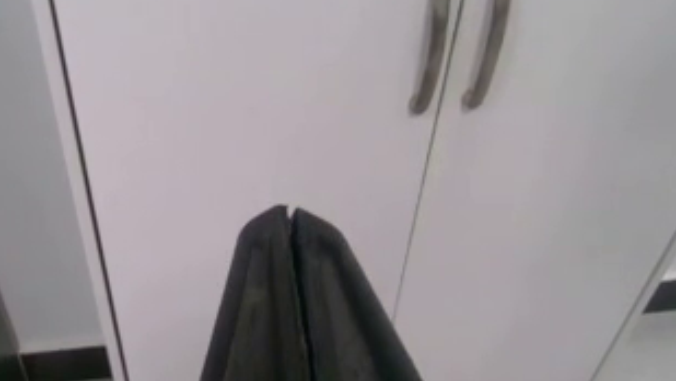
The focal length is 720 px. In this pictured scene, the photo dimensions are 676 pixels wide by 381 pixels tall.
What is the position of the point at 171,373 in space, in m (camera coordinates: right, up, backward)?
(-0.152, -0.167, -0.637)

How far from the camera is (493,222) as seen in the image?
23.95 inches

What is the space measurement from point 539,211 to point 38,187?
21.59 inches

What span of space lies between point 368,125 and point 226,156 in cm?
9.9

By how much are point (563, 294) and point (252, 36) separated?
1.346 ft

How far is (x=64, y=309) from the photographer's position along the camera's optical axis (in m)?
0.96

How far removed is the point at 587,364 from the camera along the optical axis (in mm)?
785

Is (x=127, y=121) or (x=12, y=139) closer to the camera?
(x=127, y=121)

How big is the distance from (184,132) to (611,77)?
0.968 feet

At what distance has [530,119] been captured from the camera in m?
0.54

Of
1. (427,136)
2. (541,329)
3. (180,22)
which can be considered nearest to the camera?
(180,22)

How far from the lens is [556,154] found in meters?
0.57

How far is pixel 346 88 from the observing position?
1.587ft

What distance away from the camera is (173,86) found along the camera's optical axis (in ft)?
1.46

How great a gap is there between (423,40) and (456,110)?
0.07 meters

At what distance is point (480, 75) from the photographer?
1.640 ft

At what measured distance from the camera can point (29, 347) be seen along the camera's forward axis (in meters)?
0.99

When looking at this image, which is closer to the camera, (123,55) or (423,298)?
(123,55)

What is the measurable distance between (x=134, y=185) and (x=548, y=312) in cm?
42.3

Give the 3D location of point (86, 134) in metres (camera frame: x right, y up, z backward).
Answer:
(-0.160, 0.036, -0.447)

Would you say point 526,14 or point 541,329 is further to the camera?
point 541,329

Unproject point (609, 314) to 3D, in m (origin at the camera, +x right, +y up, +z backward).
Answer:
(0.257, -0.120, -0.730)

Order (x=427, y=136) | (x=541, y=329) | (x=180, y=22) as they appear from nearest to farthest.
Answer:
(x=180, y=22) → (x=427, y=136) → (x=541, y=329)
